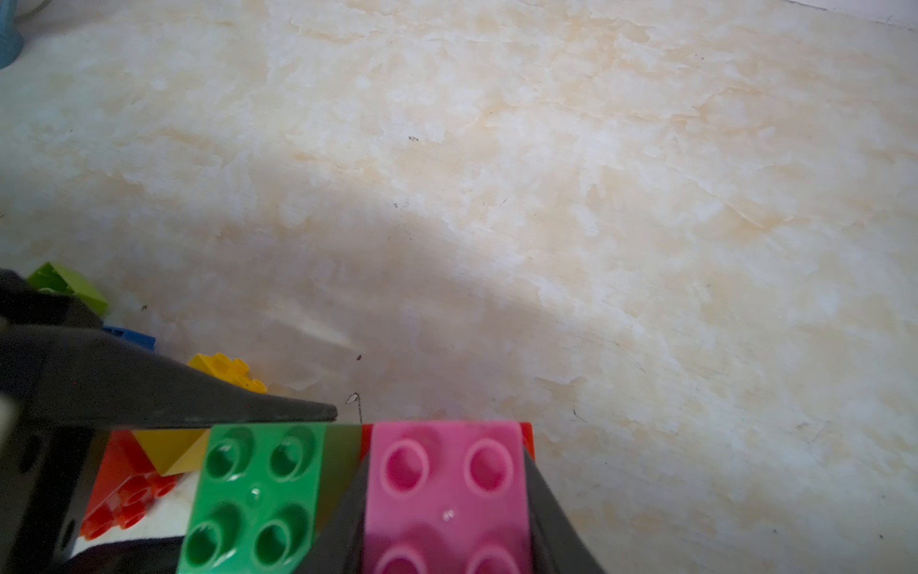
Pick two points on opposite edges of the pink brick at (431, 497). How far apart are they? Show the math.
True span ≈ 3.1 cm
Edges: (367, 497), (526, 497)
Apparent span = 526 − 367 = 159 px
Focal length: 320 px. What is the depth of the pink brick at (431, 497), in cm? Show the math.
Distance from the camera = focal length × true span / apparent span = 320 × 3.1 / 159 = 6.2 cm
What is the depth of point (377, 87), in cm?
27.3
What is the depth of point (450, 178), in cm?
23.7
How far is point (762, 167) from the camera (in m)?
0.240
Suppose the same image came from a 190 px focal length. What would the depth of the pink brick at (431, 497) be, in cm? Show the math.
Distance from the camera = focal length × true span / apparent span = 190 × 3.1 / 159 = 3.7 cm
